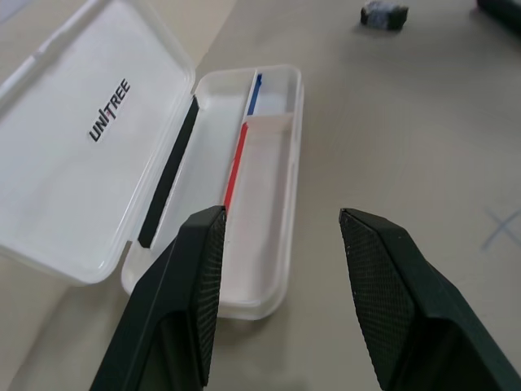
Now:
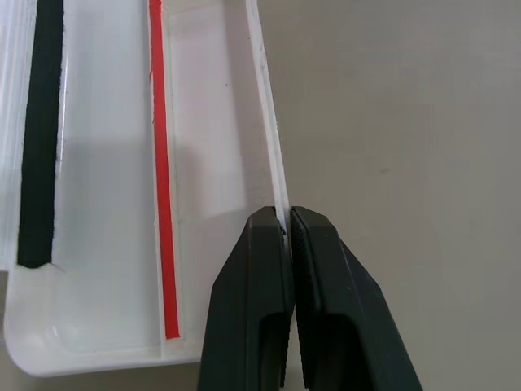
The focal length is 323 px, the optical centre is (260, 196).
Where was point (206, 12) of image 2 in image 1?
[284, 122]
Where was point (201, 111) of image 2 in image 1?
[269, 174]
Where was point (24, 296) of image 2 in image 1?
[145, 254]
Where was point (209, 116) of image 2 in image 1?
[273, 178]
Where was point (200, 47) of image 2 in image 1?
[276, 140]
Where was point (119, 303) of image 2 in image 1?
hidden
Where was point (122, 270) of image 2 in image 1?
hidden
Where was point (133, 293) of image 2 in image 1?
hidden
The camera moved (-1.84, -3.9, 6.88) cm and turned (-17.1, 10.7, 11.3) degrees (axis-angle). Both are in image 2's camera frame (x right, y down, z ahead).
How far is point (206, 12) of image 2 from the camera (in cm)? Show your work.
Match in image 1: (284, 122)
Lens distortion: small
With the camera's turn undone = (284, 122) rotated by (17.1, -10.7, -11.3) degrees = (195, 11)
Parallax in x = 195 - 206 = -11 px
Pixels from centre = 195 - 260 = -65 px
Depth = (focal length * move right - pixels from centre * move ahead) / parallax = (323 * (-1.84) - (-65) * 6.88) / (-11) = (-594.32 - (-447.2)) / (-11) = -147.12 / (-11) = 13.4 cm
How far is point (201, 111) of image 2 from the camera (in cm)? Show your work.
Match in image 1: (269, 174)
Lens distortion: small
With the camera's turn undone = (269, 174) rotated by (17.1, -10.7, -11.3) degrees = (192, 76)
Parallax in y = 76 - 111 = -35 px
Pixels from centre = 76 - 196 = -120 px
Depth = (focal length * move down - pixels from centre * move ahead) / parallax = (323 * (-3.9) - (-120) * 6.88) / (-35) = (-1259.7 - (-825.6)) / (-35) = -434.1 / (-35) = 12.4 cm
